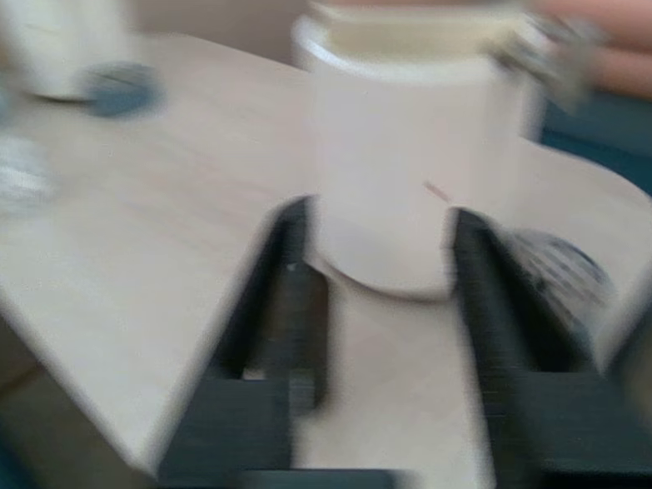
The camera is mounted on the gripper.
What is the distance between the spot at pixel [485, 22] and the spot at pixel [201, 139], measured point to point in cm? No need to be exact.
It's about 62 centimeters.
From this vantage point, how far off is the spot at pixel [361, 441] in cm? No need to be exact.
46 centimeters or so.
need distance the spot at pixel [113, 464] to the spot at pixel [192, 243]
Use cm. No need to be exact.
Around 81 centimeters, point to point.
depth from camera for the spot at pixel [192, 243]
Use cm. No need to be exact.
I'd estimate 71 centimeters.
